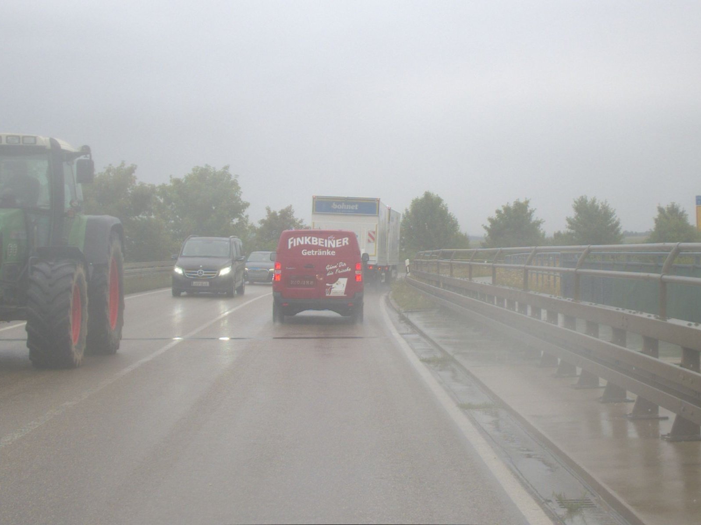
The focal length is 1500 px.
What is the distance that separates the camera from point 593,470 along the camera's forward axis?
31.3 feet

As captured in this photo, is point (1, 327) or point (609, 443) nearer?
point (609, 443)

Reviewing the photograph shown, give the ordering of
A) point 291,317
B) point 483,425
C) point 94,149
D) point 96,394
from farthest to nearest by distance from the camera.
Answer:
point 291,317, point 94,149, point 96,394, point 483,425

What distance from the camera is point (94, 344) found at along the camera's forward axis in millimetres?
18655

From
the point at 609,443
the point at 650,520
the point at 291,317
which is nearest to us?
the point at 650,520

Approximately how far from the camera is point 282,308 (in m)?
29.3

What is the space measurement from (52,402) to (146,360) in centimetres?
510

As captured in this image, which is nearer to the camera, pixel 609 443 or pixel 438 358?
pixel 609 443

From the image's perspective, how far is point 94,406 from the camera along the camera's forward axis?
13597 mm

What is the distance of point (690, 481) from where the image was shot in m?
8.83

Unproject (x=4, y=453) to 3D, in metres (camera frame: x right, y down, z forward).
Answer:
(-2.43, 1.33, 10.52)

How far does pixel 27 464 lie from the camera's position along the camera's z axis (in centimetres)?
998

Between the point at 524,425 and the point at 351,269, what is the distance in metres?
16.8

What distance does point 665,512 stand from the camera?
796 centimetres

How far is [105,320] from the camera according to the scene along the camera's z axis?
19576 mm

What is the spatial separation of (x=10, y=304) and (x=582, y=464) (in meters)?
10.5

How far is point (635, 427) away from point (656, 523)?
3.82m

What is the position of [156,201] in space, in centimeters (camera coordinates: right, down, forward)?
(-882, -277, 6828)

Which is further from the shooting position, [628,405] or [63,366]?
[63,366]

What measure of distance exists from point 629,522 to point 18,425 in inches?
228

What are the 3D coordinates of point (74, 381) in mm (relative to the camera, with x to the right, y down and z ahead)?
(-2934, 1261, 15960)

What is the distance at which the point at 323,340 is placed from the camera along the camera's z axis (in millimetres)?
29331

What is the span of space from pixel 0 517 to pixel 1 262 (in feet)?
35.7
